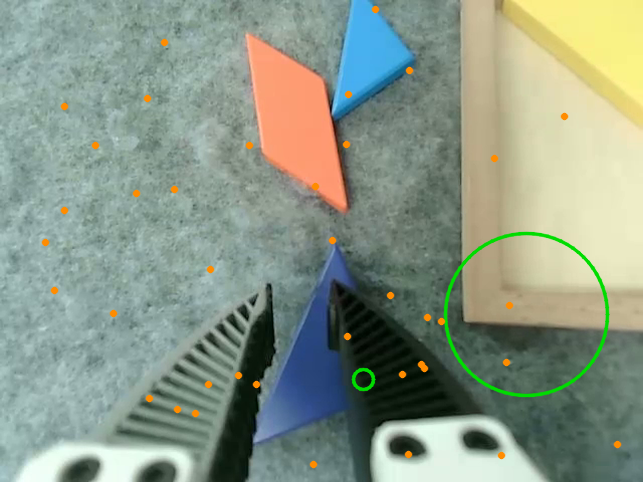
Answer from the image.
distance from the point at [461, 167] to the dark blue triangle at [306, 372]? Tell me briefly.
Roughly 0.085 metres in a straight line.

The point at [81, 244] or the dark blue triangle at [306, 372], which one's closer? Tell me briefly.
The dark blue triangle at [306, 372] is closest.

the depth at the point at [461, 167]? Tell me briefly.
Approximately 0.154 metres.

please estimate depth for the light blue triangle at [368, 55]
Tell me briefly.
Maybe 0.157 metres.

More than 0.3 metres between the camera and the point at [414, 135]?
No

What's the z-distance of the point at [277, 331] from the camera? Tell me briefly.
0.149 metres, roughly.

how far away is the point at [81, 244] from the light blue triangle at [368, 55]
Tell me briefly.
Close to 0.121 metres.

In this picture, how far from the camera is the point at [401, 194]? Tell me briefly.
Its depth is about 0.155 metres.

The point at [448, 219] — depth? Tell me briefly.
Roughly 0.151 metres.

